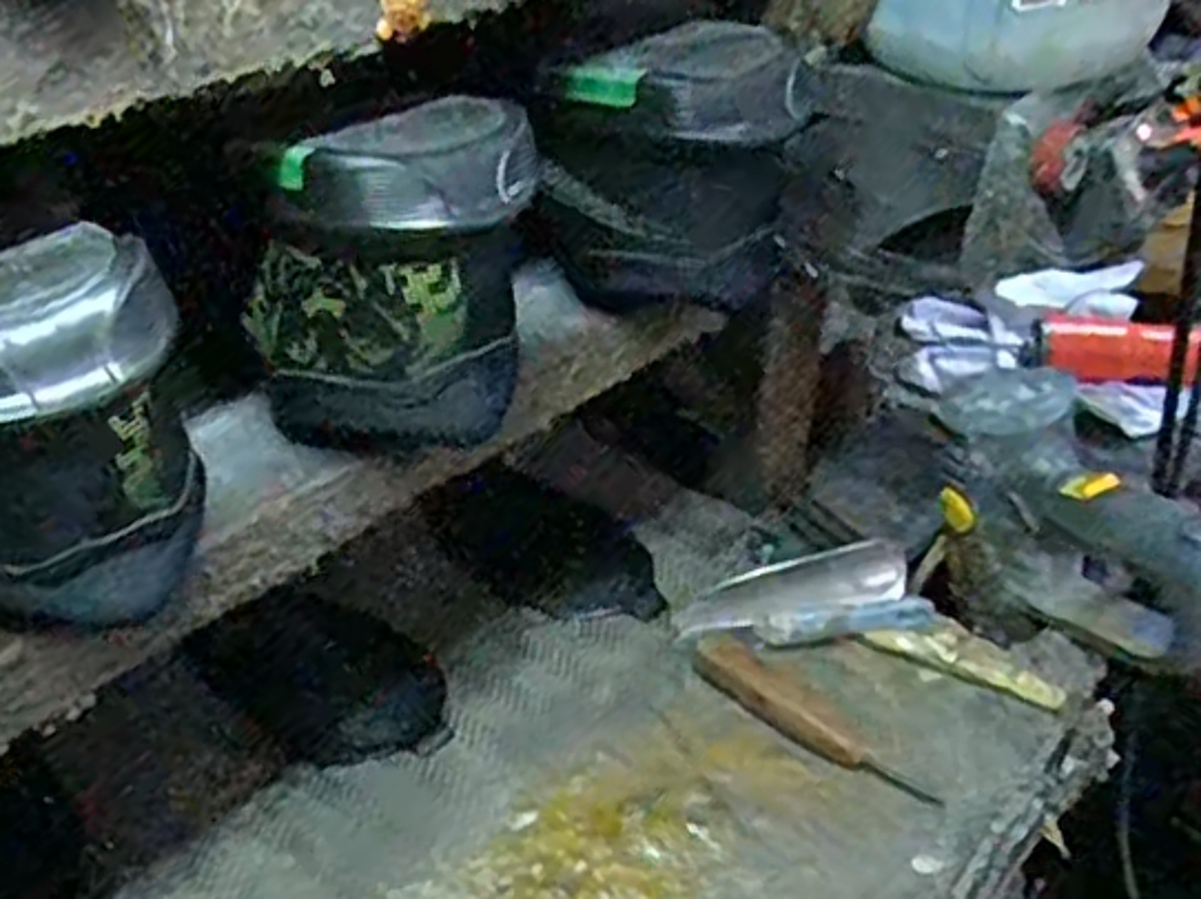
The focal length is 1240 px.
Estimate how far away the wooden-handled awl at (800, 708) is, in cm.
62.6
